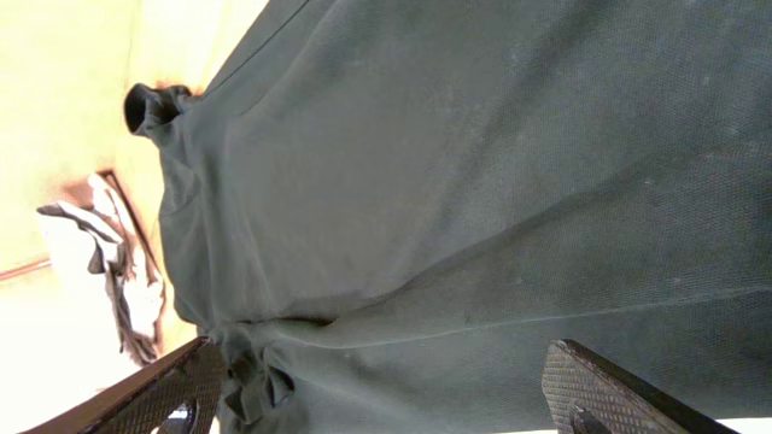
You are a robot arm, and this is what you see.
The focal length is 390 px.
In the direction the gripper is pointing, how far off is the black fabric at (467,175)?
107mm
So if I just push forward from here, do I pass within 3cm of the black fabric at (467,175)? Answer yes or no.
no
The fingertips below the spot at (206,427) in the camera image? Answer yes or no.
no
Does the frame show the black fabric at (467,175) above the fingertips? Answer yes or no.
yes
